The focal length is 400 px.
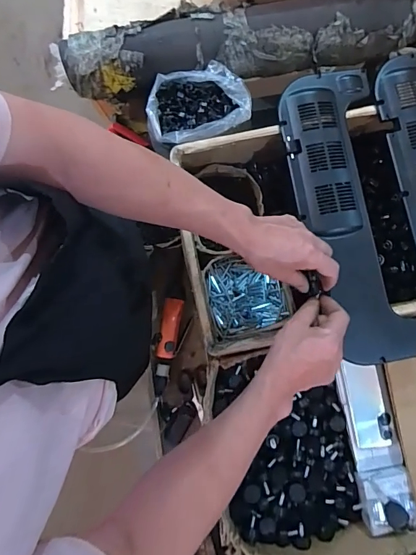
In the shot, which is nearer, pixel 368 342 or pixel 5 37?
pixel 368 342

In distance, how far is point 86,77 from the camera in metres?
0.672

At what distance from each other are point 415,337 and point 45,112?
600 millimetres

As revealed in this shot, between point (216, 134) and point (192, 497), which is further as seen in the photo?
point (216, 134)

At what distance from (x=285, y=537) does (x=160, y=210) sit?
1.905 feet

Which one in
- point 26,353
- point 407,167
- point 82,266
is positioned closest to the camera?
point 26,353

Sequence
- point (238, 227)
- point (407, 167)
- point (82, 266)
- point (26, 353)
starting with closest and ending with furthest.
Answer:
point (26, 353) → point (82, 266) → point (238, 227) → point (407, 167)

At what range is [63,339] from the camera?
37.7 cm

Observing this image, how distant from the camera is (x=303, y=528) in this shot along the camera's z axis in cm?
71.3

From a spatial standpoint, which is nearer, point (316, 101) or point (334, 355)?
point (334, 355)

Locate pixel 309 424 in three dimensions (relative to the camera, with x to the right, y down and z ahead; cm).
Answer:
(18.3, 25.1, 74.7)

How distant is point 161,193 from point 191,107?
307 millimetres

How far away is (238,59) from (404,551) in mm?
839

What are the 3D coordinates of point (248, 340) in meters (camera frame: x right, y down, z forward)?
(0.065, 0.092, 0.638)

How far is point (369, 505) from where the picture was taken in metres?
0.709

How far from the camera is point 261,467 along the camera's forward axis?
73.2cm

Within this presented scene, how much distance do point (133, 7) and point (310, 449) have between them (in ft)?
3.230

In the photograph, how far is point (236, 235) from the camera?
50.5 cm

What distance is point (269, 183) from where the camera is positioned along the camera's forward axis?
2.599ft

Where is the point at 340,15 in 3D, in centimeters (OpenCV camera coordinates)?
(23.2, -45.5, 61.4)

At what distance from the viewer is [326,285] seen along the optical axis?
0.574 m

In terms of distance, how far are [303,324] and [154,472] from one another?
24.8cm

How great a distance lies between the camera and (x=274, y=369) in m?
0.527
